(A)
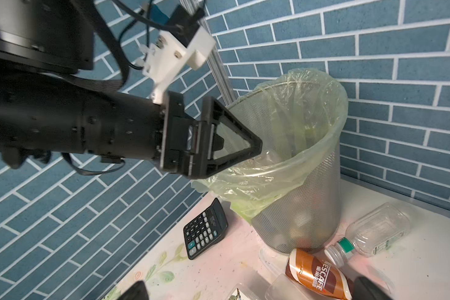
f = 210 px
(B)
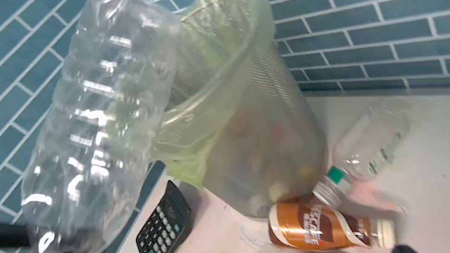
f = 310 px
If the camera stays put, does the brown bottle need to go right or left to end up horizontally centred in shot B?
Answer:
Left.
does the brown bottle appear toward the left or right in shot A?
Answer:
Right.
